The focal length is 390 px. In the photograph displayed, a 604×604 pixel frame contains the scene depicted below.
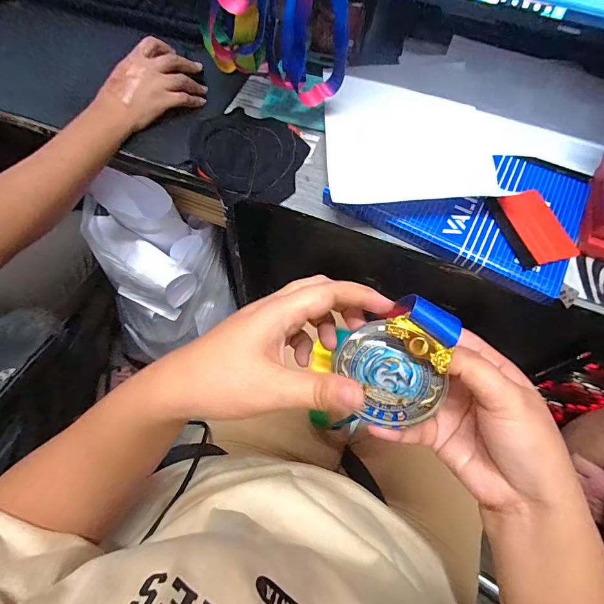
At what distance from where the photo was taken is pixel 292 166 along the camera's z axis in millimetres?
507

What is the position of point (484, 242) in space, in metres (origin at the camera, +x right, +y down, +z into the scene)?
(0.209, -0.069, 0.447)

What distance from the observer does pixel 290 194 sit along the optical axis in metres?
0.493

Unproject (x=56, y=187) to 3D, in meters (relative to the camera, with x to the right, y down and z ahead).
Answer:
(-0.285, -0.133, 0.452)

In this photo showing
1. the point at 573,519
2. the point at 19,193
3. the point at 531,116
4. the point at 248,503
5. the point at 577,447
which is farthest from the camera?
the point at 577,447

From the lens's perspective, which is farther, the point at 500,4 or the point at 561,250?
the point at 500,4

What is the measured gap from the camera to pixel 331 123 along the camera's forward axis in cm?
52.9

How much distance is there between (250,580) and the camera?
0.744 feet

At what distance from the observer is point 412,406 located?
0.245 metres

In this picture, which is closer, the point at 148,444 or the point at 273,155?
the point at 148,444

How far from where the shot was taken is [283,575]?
0.795ft

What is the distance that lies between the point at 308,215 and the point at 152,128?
0.245 metres

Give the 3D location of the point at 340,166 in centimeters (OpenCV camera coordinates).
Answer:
(4.8, -17.0, 48.9)

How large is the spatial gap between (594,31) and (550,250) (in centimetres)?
35.7

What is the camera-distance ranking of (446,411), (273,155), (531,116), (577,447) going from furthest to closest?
(577,447), (531,116), (273,155), (446,411)

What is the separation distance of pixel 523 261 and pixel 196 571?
16.68 inches

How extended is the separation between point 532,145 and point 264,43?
367 millimetres

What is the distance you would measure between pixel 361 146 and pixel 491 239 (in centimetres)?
20.5

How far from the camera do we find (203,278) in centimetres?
65.8

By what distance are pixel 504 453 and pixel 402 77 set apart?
22.22 inches

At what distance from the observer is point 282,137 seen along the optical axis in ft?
1.706

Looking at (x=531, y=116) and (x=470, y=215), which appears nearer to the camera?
(x=470, y=215)

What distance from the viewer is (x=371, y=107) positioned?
0.554 meters
